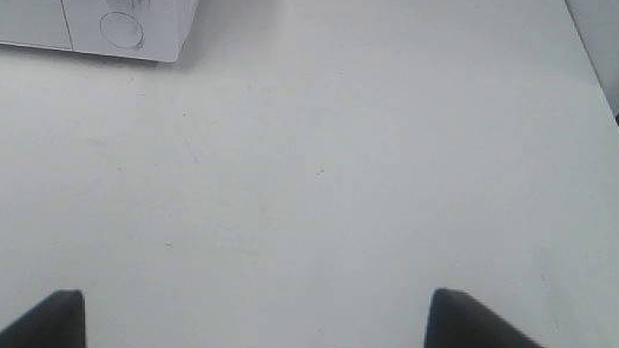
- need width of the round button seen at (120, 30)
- 3.5 centimeters.
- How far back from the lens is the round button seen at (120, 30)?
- 49.5 centimeters.
